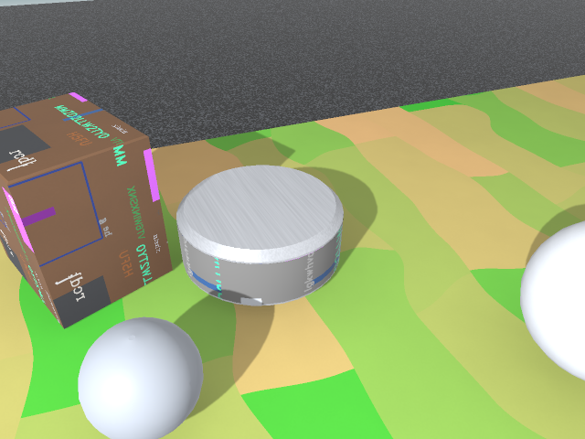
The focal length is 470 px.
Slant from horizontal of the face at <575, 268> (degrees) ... 50
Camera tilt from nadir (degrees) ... 55
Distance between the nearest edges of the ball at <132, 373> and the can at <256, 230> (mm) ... 39
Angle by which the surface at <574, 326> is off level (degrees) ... 77
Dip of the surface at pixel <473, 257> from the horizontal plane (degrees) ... 0
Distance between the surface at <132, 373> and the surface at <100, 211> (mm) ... 80
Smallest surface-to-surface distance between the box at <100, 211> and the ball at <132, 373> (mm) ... 43
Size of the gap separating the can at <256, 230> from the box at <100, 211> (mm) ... 6
